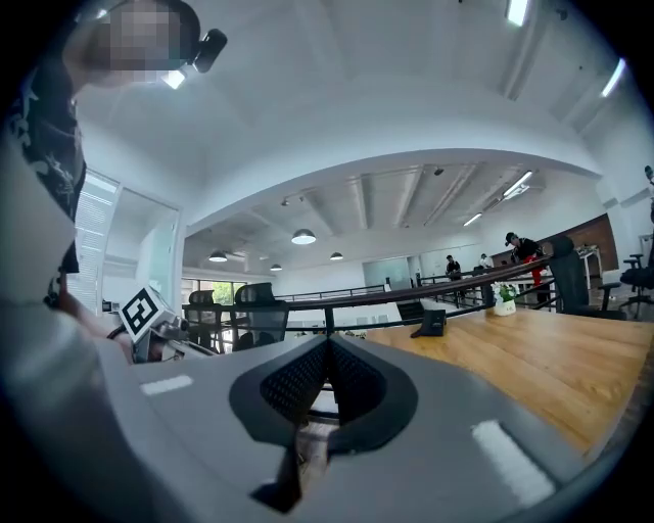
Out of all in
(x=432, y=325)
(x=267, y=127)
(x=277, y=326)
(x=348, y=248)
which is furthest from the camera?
(x=348, y=248)

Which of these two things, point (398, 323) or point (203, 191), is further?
point (203, 191)

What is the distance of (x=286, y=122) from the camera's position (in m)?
1.62

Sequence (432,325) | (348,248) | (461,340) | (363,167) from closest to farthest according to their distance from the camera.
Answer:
(461,340)
(432,325)
(363,167)
(348,248)

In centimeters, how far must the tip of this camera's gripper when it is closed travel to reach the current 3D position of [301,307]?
116.3

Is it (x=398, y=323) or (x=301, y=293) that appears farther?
(x=301, y=293)

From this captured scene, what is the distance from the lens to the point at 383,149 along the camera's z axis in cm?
123.4

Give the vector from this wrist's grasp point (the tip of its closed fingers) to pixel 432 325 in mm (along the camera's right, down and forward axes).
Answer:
(579, 310, 601)

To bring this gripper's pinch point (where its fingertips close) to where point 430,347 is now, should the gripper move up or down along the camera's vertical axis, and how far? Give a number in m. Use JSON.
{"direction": "down", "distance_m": 0.325}

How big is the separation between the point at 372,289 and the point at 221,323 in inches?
270.49

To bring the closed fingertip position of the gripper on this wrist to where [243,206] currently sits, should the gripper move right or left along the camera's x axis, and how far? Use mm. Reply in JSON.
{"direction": "left", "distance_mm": 1089}

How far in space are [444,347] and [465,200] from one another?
20.910ft

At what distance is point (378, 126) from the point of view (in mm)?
1283

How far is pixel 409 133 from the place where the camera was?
118.8 centimetres

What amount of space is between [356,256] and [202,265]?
648.8 cm

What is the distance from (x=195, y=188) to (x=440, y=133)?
357.0 centimetres

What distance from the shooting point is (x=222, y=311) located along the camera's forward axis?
1.20 m

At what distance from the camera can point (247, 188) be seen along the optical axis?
162.5 cm

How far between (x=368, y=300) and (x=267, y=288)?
30.54 inches

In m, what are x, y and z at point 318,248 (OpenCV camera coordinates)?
(-0.496, -0.522, 7.727)

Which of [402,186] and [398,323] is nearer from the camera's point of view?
[398,323]

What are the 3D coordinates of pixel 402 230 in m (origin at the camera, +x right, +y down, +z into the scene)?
(3.603, -1.398, 6.992)

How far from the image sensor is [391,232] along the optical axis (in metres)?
7.11

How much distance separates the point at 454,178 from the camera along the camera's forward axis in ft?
11.18

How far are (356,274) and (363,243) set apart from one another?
1533mm

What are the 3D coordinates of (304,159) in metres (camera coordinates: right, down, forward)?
(-0.255, -1.053, 1.454)

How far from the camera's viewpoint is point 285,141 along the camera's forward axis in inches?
61.92
